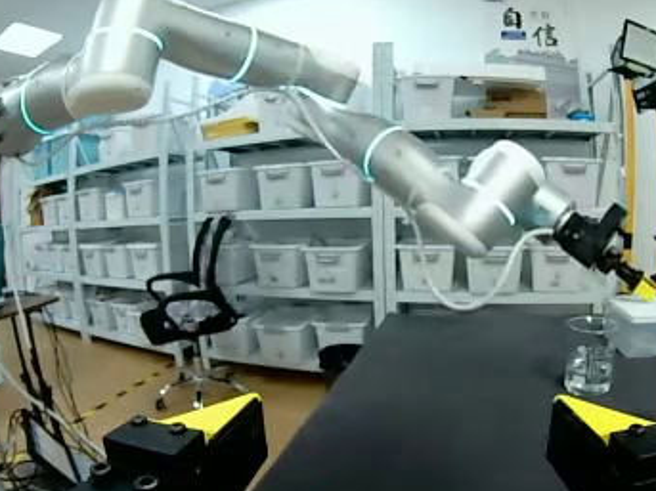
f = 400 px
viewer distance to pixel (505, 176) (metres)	0.53
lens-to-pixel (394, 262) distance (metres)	1.95
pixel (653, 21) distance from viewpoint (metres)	1.70
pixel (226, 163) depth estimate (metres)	2.75
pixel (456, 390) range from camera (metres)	0.44
